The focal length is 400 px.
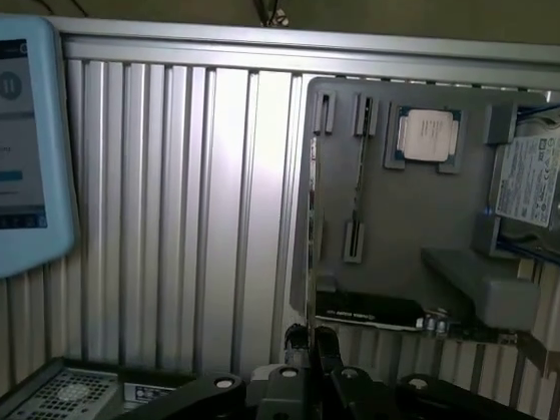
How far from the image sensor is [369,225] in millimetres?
359

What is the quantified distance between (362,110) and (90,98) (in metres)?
0.251

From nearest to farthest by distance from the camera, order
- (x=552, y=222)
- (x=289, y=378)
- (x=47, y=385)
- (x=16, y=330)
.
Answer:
1. (x=289, y=378)
2. (x=552, y=222)
3. (x=47, y=385)
4. (x=16, y=330)

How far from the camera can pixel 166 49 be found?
0.364 metres

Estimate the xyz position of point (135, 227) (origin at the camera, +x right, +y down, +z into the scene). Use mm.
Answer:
(-141, 17, 382)

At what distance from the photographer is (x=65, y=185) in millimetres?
345

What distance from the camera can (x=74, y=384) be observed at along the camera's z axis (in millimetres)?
371

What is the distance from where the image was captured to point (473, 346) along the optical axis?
37.7cm

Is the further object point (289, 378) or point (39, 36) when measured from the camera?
point (39, 36)

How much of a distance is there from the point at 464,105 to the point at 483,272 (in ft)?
0.527

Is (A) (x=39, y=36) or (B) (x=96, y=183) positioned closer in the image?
(A) (x=39, y=36)

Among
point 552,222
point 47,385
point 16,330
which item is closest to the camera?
point 552,222

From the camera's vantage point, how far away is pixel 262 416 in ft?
0.280

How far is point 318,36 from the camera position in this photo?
1.162 feet

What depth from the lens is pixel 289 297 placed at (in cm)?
38.3

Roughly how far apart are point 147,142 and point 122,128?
0.027m

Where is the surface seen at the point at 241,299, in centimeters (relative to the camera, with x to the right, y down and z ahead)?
(-3.8, 8.8, 38.6)

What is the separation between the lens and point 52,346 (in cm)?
40.0

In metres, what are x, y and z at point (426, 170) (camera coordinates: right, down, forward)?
(0.130, -0.034, 0.352)

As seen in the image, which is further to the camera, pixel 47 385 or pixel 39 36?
pixel 47 385

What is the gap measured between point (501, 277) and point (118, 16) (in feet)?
4.368

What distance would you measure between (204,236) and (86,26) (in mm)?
222

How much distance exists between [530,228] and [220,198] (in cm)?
25.3
